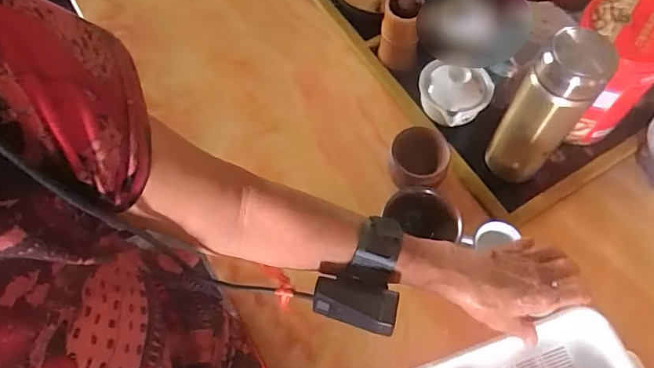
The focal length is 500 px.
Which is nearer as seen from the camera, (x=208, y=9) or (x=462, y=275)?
(x=462, y=275)

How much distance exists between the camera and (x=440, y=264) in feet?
1.404

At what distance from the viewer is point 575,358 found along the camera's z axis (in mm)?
535

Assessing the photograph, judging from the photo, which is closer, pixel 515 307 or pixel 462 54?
pixel 515 307

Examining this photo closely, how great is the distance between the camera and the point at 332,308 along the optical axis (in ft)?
1.363

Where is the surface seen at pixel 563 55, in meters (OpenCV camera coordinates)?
(0.221, -0.120, 0.468)

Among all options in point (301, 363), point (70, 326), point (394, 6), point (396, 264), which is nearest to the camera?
point (70, 326)

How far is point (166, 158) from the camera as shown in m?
0.316

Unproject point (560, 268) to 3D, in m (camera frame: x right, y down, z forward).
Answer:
(0.219, 0.079, 0.471)

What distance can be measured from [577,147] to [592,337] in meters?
0.277

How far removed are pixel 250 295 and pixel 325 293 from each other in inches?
7.09

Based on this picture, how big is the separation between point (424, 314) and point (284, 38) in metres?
0.414

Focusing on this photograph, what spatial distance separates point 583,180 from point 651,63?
0.163 meters

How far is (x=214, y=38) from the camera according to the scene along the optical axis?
0.707 meters

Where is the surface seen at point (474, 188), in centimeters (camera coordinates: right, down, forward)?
(18.6, 0.6, 63.4)

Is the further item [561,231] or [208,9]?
[208,9]

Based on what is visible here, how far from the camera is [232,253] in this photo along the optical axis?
42.1 centimetres

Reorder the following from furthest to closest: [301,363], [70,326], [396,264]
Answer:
[301,363]
[396,264]
[70,326]

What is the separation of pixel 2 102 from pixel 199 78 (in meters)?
0.474

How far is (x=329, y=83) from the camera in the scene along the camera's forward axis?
67.4cm

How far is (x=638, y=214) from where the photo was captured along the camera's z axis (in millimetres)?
610

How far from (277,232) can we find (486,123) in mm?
387

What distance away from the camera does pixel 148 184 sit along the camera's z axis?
0.302 m
